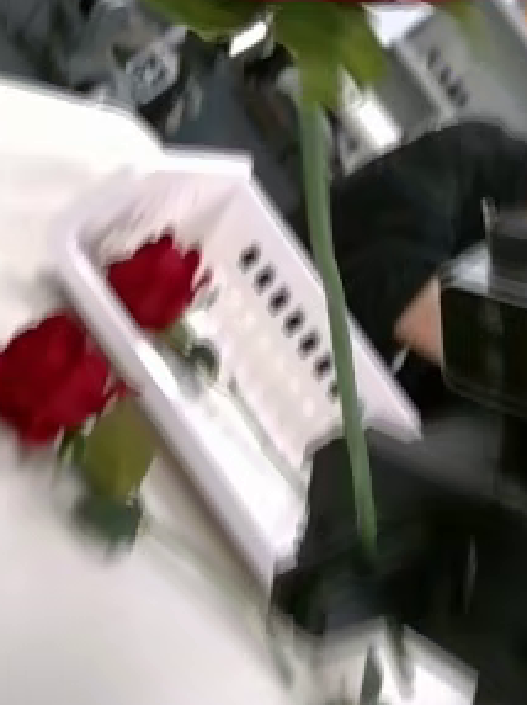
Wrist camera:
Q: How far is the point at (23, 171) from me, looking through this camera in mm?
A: about 794mm
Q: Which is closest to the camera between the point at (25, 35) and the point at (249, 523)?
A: the point at (249, 523)
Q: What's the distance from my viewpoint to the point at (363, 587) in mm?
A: about 303mm
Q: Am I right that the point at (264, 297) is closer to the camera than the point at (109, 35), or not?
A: yep
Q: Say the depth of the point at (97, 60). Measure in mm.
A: about 2407mm
